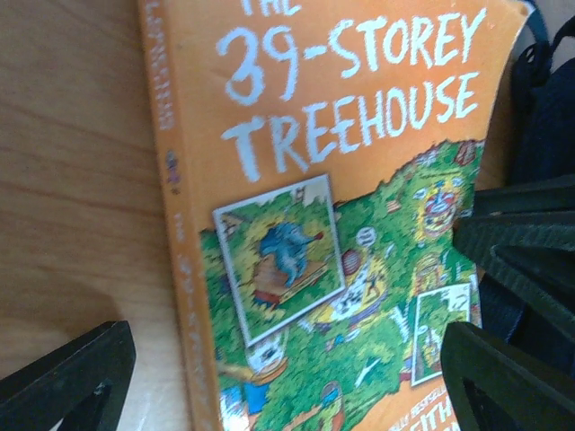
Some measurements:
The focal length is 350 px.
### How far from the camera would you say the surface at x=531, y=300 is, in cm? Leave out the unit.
14.2

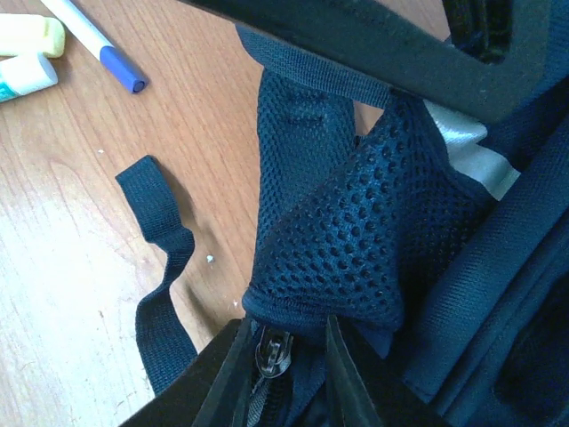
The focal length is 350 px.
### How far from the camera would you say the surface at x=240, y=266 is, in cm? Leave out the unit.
21.0

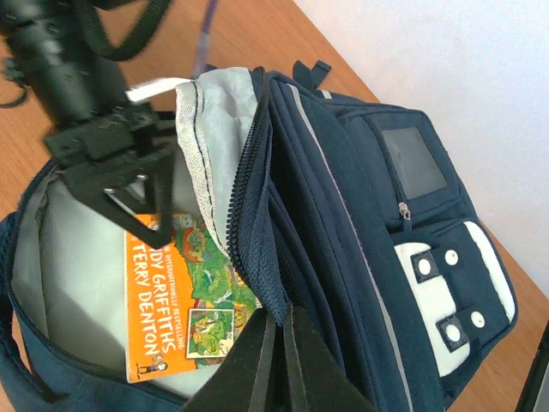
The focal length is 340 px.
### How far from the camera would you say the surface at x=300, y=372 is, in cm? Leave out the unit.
6.1

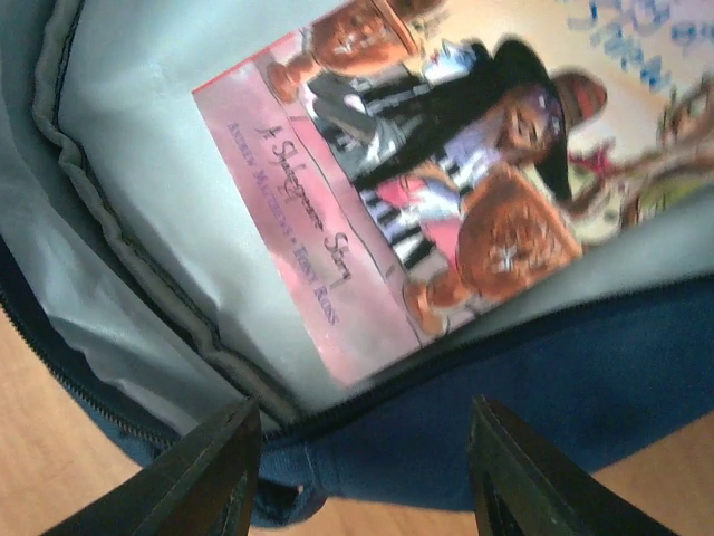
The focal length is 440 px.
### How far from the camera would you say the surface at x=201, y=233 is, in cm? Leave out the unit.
15.9

